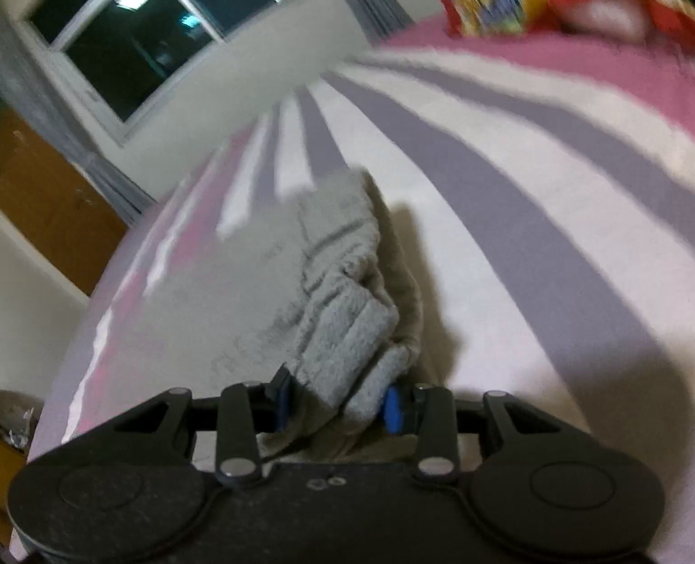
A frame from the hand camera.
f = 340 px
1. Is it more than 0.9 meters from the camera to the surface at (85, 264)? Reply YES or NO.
YES
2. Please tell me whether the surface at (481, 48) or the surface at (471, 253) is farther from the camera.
The surface at (481, 48)
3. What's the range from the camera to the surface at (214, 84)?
1.57 meters
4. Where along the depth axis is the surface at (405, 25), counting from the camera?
1.46 meters
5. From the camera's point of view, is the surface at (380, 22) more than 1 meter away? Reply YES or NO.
YES
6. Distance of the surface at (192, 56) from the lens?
1.47 meters
